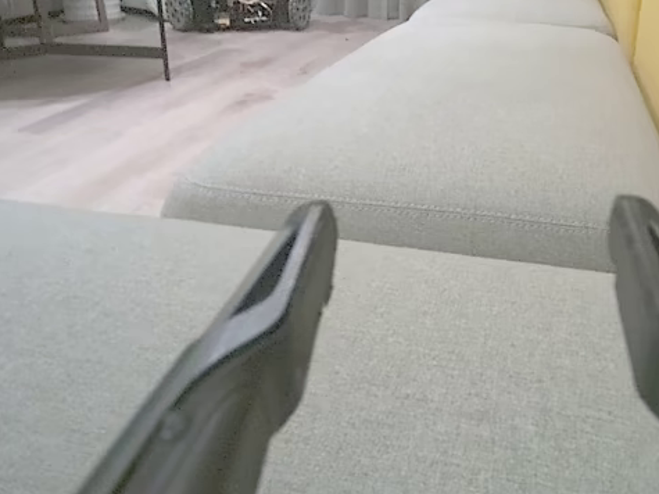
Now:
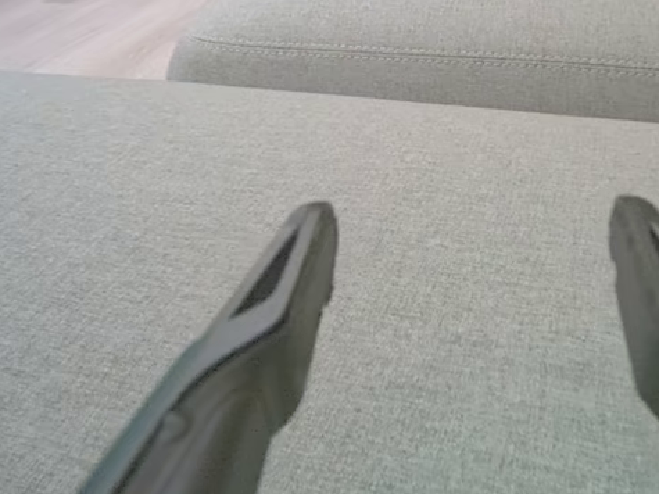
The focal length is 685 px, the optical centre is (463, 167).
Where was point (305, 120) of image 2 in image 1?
hidden
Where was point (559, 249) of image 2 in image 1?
[474, 346]
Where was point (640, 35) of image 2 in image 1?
[549, 198]
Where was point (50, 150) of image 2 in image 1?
[105, 269]
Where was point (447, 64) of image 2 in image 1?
[399, 214]
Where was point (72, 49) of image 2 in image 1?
[40, 177]
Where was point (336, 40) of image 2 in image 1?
[310, 191]
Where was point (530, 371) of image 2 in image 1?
[451, 415]
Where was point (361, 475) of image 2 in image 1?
[348, 469]
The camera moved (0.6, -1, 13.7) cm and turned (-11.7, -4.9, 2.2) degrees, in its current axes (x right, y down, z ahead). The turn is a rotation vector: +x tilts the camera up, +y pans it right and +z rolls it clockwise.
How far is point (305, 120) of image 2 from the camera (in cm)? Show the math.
Same point in image 1: hidden, so can't triangulate
Estimated depth ≈ 35.9 cm
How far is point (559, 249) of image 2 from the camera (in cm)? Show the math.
Same point in image 1: (474, 346)
Lens distortion: small
With the camera's turn undone = (474, 346) rotated by (11.7, 4.9, -2.2) degrees = (536, 201)
Shift in y = 201 − 249 = -48 px
Pixels from centre = 201 − 167 = 34 px
Depth = (focal length × move down − pixels from centre × move ahead) / shift = (685 × (-1) − 34 × 13.7) / (-48) = (-685 − 465.8) / (-48) = -1150.8 / (-48) = 24.0 cm
